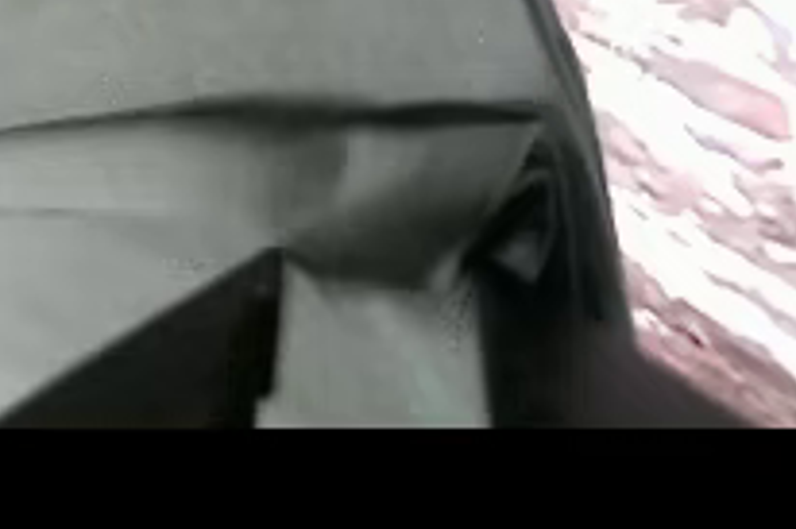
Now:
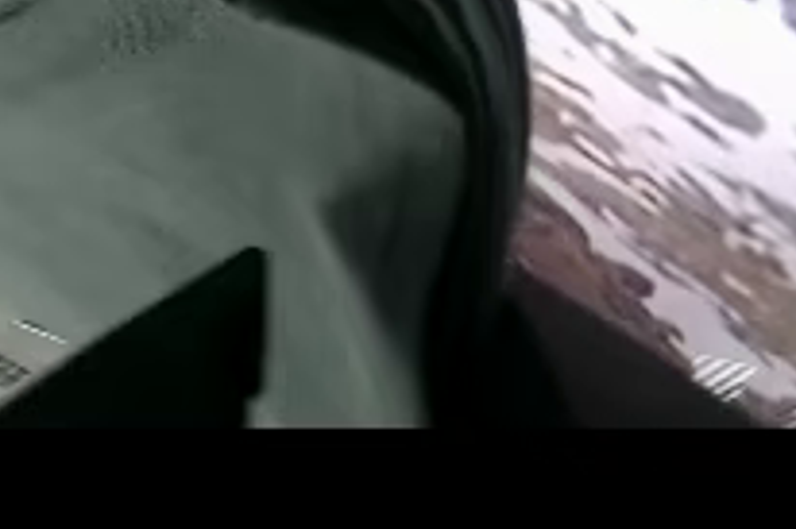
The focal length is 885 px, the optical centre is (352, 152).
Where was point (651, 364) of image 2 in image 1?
on the gripper
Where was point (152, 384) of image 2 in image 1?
on the gripper
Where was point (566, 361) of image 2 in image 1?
on the gripper
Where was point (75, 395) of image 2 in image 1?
on the gripper
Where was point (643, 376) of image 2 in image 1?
on the gripper
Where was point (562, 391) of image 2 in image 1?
on the gripper
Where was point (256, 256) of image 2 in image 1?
on the gripper
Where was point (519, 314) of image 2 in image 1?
on the gripper
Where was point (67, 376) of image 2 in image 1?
on the gripper
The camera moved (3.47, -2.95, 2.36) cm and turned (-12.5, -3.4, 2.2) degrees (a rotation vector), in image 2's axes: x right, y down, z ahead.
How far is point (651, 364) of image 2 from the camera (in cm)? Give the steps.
Match in image 1: it moves with the camera, so can't triangulate
Depth ≈ 12.0 cm
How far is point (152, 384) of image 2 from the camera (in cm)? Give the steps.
Match in image 1: it moves with the camera, so can't triangulate
Depth ≈ 10.9 cm
